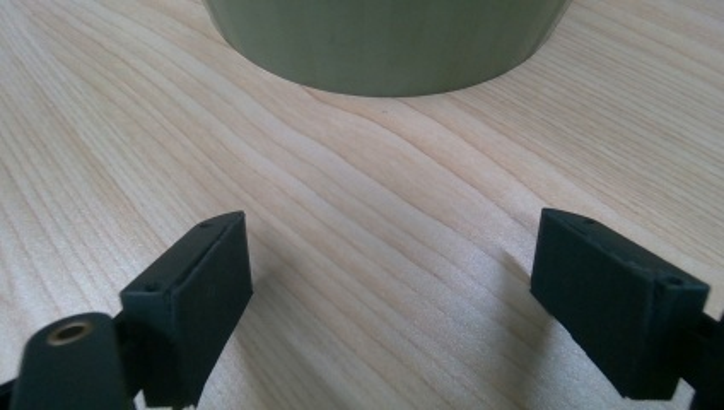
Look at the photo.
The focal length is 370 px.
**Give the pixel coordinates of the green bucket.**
(385, 43)

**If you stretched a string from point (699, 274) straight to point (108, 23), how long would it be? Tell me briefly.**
Between point (699, 274) and point (108, 23), the distance is 23.1 cm.

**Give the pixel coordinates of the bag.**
I don't see the bag anywhere in the frame.

